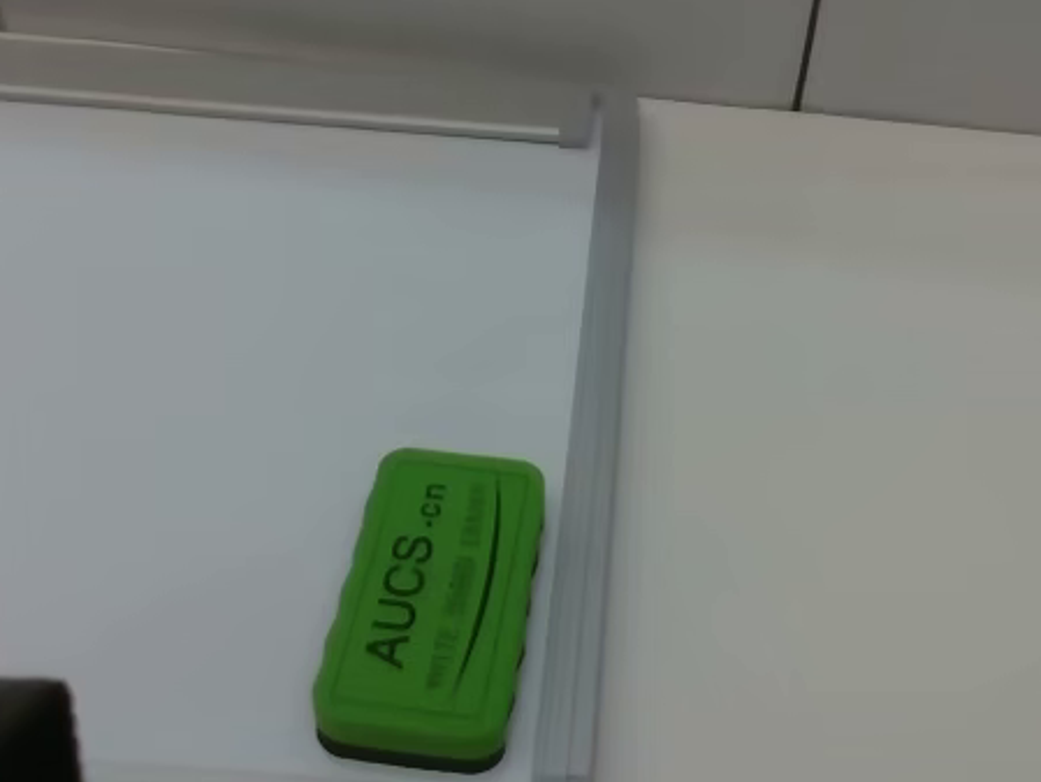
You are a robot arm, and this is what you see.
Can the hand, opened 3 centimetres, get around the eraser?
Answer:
no
